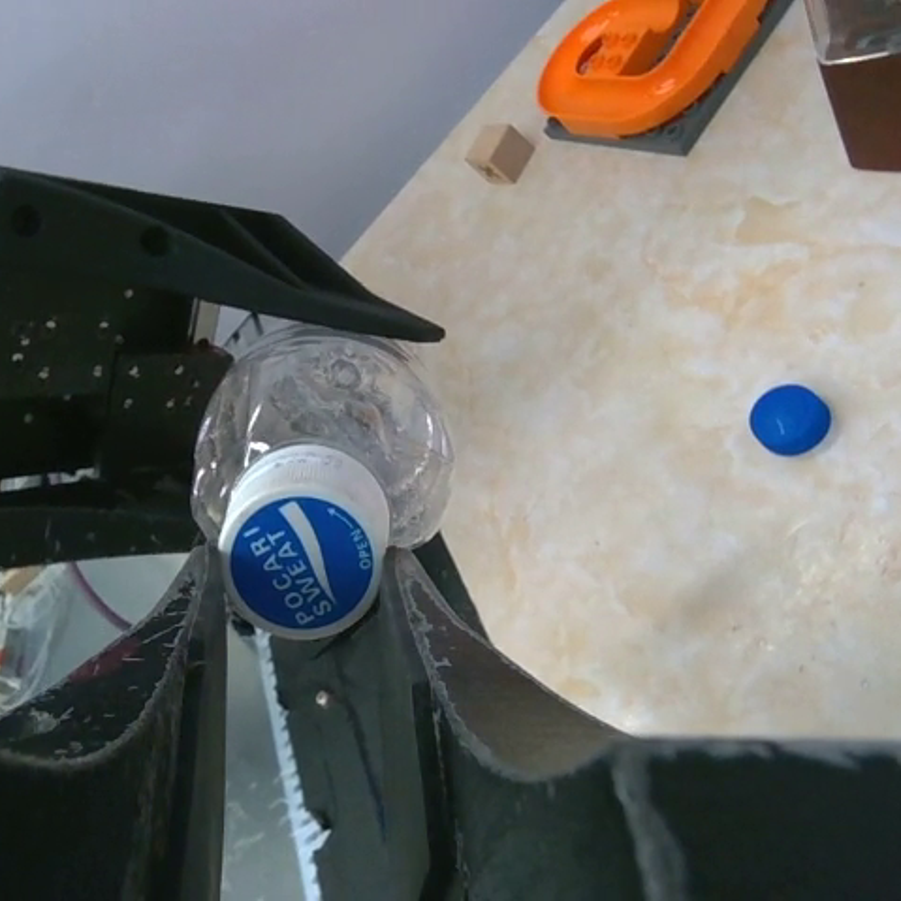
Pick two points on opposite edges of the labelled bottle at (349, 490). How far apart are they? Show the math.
Physical span ≈ 5.8 cm
Edges: (197, 462), (443, 508)
Span in the image = √((443 − 197)² + (508 − 462)²) = 250 px
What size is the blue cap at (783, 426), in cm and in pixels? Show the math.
Physical span ≈ 3.0 cm
Edges: (764, 446), (816, 394)
Span in the image = √((816 − 764)² + (446 − 394)²) = 74 px
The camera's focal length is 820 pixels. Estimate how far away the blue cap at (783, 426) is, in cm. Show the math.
Distance from the camera = focal length × physical span ÷ span in the image = 820 × 3.0 ÷ 74 = 33.2 cm
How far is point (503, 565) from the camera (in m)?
0.45
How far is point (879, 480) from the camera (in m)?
0.32
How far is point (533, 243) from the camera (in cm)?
54.4
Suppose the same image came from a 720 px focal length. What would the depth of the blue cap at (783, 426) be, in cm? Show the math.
Distance from the camera = focal length × physical span ÷ span in the image = 720 × 3.0 ÷ 74 = 29.2 cm
